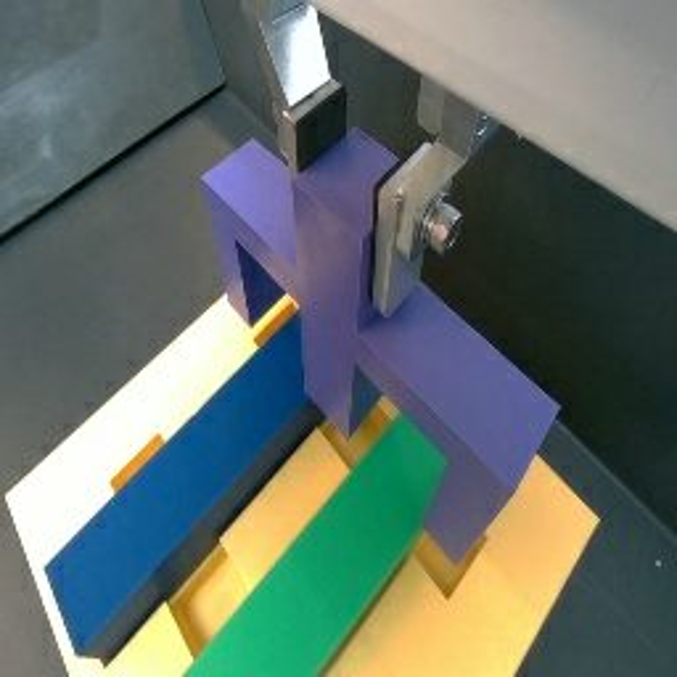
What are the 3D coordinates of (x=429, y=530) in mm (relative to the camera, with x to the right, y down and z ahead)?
(44, 65, 185)

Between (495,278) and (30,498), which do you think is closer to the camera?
(30,498)

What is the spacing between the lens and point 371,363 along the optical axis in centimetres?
15.1

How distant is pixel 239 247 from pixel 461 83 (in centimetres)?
14.0

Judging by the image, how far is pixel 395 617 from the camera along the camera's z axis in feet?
0.647

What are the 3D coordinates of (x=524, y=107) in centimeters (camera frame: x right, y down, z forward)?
(3.2, -2.9, 6.8)

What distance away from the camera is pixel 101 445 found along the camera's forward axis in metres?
0.239

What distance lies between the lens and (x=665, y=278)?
0.218 metres

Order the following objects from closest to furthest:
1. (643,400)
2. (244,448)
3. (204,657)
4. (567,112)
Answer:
(567,112) → (204,657) → (244,448) → (643,400)

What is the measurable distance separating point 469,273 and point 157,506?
23.9 cm

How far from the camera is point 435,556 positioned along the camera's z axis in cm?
23.0

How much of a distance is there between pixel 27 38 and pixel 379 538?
0.454m

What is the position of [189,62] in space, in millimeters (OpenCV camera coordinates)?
(-153, -223, 441)

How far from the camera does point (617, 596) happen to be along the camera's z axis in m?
0.244

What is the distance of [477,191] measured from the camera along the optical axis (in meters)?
0.283

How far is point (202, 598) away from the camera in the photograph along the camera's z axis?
225 millimetres

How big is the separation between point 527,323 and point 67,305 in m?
0.366

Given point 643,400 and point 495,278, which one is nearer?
point 643,400

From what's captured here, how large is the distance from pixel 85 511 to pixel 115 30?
1.197 ft

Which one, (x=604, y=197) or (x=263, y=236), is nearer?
(x=263, y=236)

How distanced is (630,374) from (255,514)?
229 mm

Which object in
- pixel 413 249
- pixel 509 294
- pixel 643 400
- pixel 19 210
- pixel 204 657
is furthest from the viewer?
pixel 19 210

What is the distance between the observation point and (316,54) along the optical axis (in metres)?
0.129
